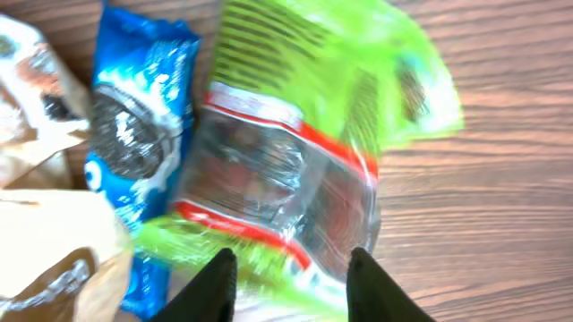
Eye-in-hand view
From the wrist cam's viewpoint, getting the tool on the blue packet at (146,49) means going up.
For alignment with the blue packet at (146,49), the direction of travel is left.
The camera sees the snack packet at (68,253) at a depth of 162 mm.
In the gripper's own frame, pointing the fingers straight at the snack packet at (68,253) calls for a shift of 123 mm to the left and 46 mm down.
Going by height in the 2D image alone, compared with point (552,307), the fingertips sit higher.
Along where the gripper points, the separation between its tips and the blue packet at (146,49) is 72 mm.
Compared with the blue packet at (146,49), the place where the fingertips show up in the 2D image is lower.
